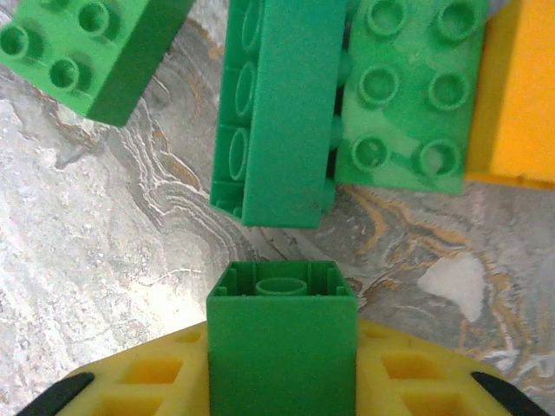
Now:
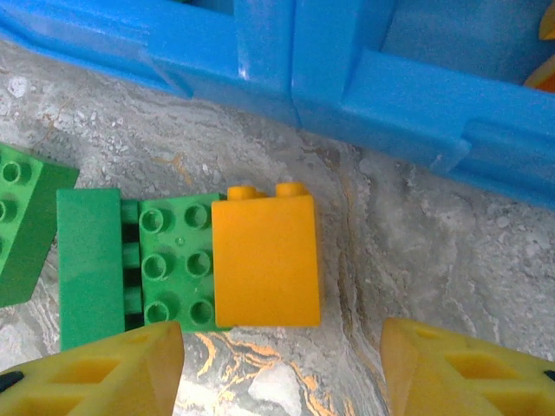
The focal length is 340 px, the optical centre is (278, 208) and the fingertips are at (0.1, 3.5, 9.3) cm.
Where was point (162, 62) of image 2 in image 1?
out of view
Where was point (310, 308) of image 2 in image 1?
out of view
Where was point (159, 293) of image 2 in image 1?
[377, 124]
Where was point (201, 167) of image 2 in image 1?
out of view
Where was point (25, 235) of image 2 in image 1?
[145, 27]
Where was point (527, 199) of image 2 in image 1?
out of view
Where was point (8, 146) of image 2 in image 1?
out of view
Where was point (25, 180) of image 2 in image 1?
out of view
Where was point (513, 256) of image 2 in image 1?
out of view
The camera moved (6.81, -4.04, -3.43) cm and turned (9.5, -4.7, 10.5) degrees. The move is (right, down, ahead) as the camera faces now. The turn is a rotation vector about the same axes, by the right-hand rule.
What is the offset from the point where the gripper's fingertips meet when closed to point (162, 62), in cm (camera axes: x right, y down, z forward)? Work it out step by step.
Same point in image 1: out of view, so can't triangulate
Depth ≈ 8.8 cm
Right of the camera = (x - centre x) × depth / focal length = (162 - 278) × 8.8 / 340 = -3.0 cm
Down from the camera = (y - centre y) × depth / focal length = (62 - 208) × 8.8 / 340 = -3.8 cm
Offset = (right, down, depth) - fingertips = (-3.0, -3.8, 8.8) - (0.1, 3.5, 9.3) = (-3.1, -7.3, -0.5) cm
Would closing now pinch that exact spot? no
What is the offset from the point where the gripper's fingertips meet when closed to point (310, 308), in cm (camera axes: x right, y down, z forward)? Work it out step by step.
Same point in image 1: out of view, so can't triangulate
Depth ≈ 9.7 cm
Right of the camera = (x - centre x) × depth / focal length = (310 - 278) × 9.7 / 340 = 0.9 cm
Down from the camera = (y - centre y) × depth / focal length = (308 - 208) × 9.7 / 340 = 2.9 cm
Offset = (right, down, depth) - fingertips = (0.9, 2.9, 9.7) - (0.1, 3.5, 9.3) = (0.8, -0.6, 0.4) cm
Would closing now pinch that exact spot? maybe
